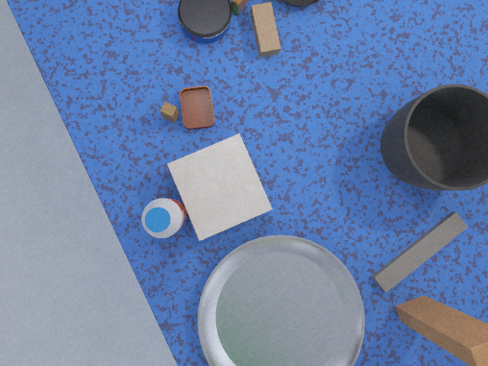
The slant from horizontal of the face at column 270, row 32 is 0 degrees.
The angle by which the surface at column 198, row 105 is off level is 0 degrees.
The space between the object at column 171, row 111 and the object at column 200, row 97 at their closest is 5 mm.
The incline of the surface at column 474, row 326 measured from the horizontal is 90 degrees.
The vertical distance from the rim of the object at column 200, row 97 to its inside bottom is 12 mm.
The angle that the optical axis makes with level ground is 85 degrees.
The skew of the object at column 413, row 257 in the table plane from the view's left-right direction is 37 degrees.
